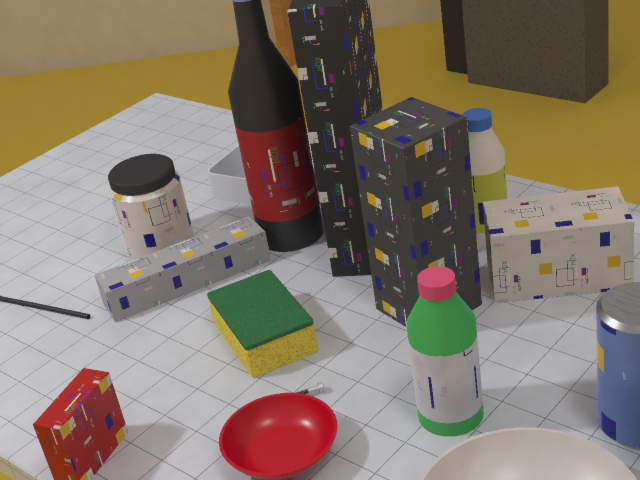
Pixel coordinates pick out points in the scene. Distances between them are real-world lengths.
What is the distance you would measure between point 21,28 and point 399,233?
3.470 metres

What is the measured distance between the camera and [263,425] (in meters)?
0.918

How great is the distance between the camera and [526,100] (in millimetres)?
3305

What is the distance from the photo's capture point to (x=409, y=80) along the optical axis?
3.574 m

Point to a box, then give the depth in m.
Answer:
[330,111], 1.011 m

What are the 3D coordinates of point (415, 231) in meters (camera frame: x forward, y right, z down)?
(0.938, 0.086, -0.008)

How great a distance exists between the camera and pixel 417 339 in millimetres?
840

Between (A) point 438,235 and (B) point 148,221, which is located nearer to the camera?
(A) point 438,235

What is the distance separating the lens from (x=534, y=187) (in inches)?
47.76

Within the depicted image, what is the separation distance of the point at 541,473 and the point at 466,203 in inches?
10.48

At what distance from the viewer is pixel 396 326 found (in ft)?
3.362

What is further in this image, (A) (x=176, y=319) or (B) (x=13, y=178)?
(B) (x=13, y=178)

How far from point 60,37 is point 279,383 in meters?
3.409

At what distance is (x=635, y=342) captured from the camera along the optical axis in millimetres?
780

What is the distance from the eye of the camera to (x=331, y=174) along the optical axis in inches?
41.26

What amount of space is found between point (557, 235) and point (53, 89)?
330.9cm

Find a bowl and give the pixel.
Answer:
(278, 435)

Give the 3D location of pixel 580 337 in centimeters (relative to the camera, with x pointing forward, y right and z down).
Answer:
(96.8, 24.2, 9.0)

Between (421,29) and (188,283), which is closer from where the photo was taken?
(188,283)
